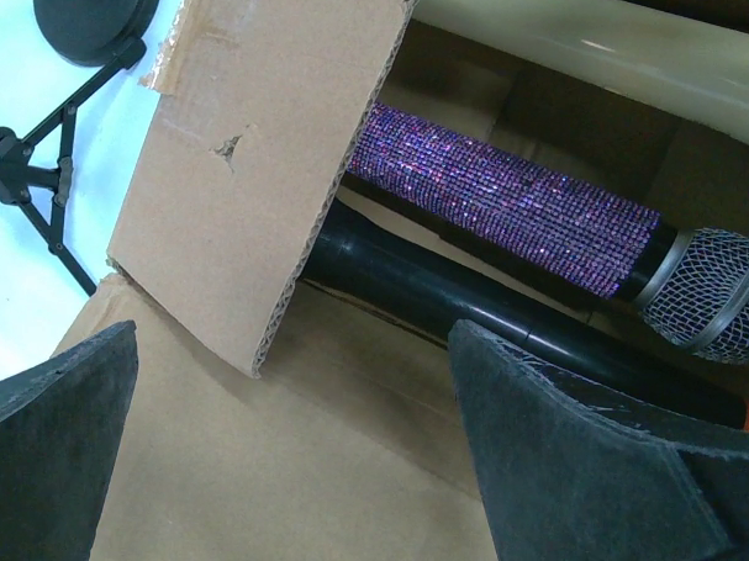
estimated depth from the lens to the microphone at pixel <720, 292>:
8 inches.
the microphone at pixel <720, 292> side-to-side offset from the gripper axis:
6 inches to the right.
